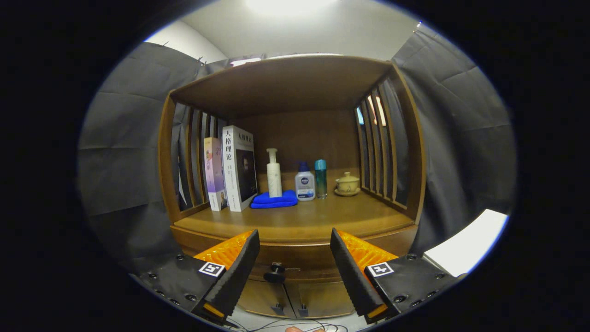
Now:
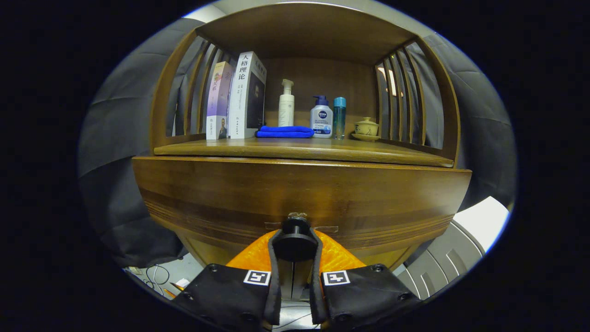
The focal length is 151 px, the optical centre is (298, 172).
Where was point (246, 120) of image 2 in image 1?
[240, 195]
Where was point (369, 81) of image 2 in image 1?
[350, 127]
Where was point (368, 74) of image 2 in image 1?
[349, 119]
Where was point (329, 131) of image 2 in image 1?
[312, 194]
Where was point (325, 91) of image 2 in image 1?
[308, 147]
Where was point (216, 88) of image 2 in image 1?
[210, 167]
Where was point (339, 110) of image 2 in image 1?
[320, 172]
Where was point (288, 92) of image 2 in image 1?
[273, 160]
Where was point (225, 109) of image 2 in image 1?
[222, 183]
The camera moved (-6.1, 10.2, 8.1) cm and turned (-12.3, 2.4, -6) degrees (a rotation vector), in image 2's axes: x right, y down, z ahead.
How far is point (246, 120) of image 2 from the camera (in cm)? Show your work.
In image 1: (240, 195)
Lens distortion: too large to triangulate
Estimated depth ~ 29.8 cm
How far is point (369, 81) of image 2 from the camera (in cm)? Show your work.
In image 1: (350, 127)
Lens distortion: too large to triangulate
Estimated depth ~ 41.9 cm
